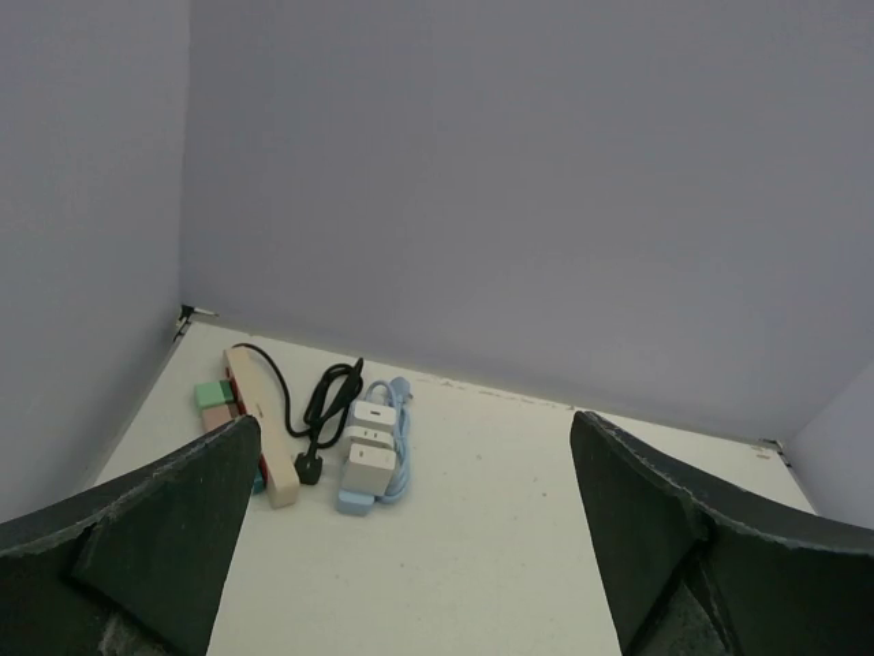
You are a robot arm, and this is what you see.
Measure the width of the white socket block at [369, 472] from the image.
2.1 in
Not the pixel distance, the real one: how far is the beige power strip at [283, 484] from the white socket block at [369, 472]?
3.9 in
